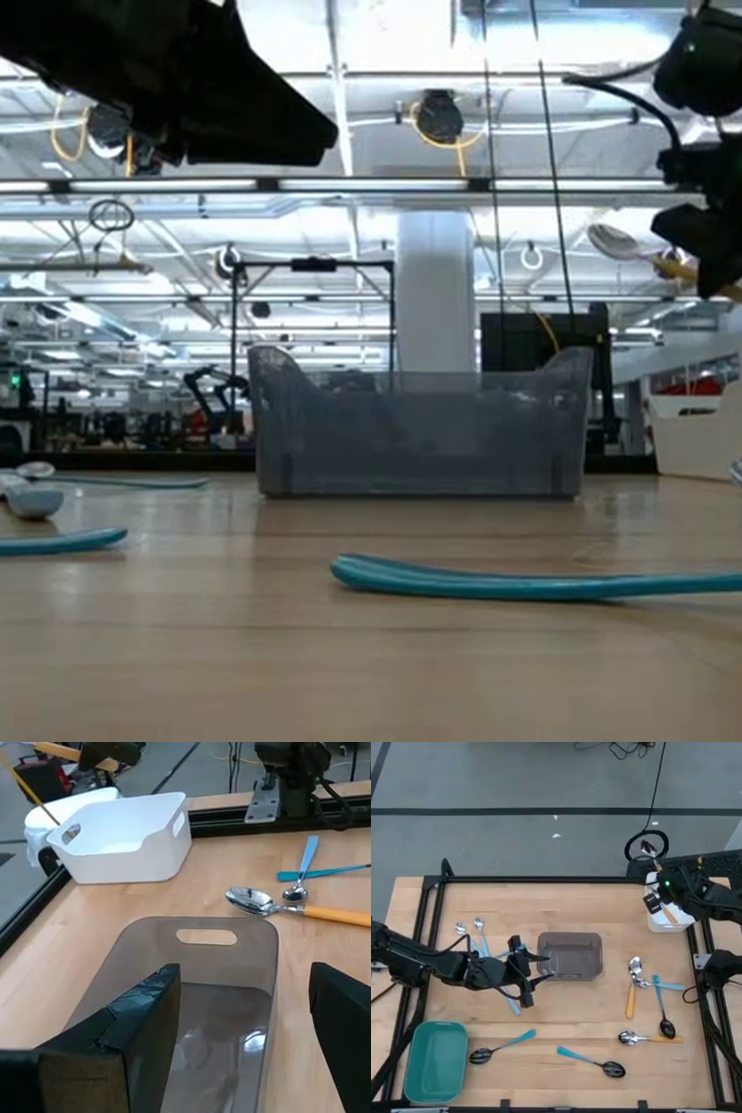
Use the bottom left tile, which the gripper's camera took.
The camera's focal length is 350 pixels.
Side offset from my fingertips to the grey bin at (186,956)?
The side-to-side move that centers the gripper on the grey bin at (186,956) is 3.3 centimeters left.
Approach-axis distance from fingertips to the grey bin at (186,956), please.
The approach depth from the fingertips to the grey bin at (186,956) is about 20.7 centimeters.
